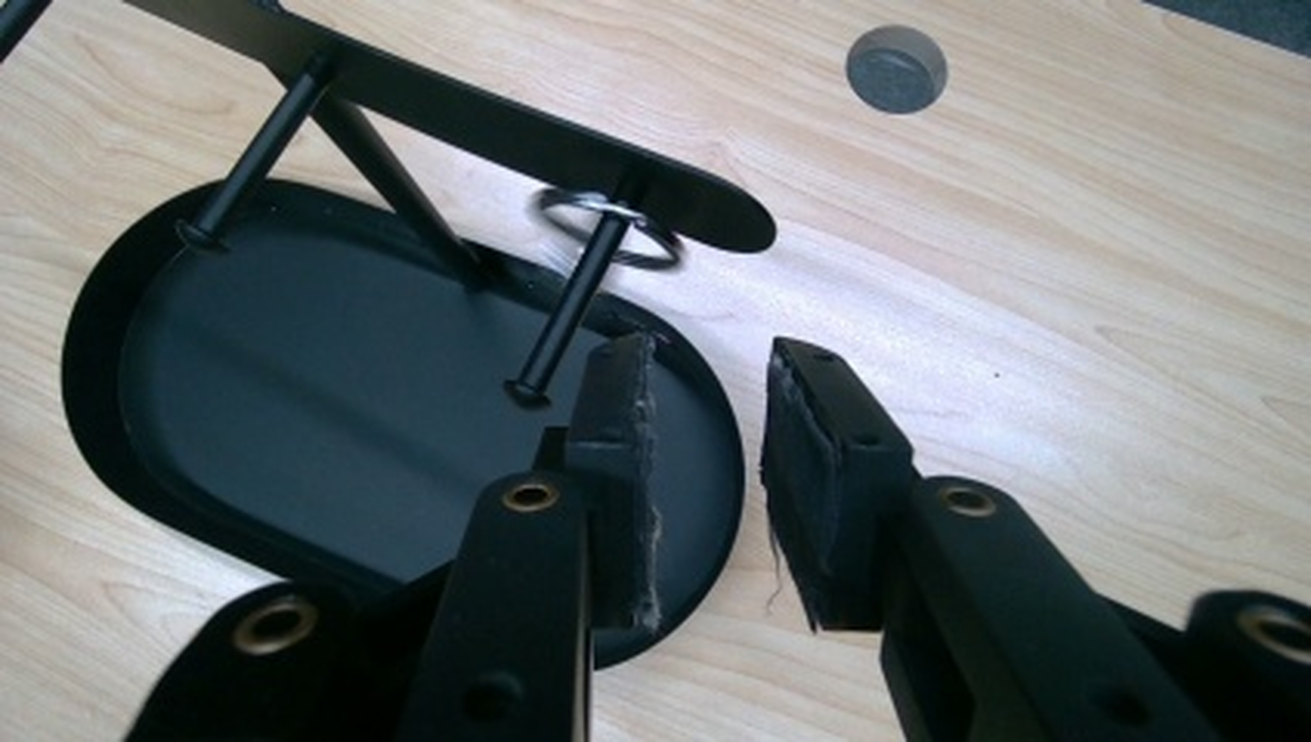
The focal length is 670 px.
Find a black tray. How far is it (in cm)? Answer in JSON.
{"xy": [298, 422], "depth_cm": 30.1}
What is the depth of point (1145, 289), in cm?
30.5
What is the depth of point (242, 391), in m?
0.305
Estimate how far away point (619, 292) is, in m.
0.312
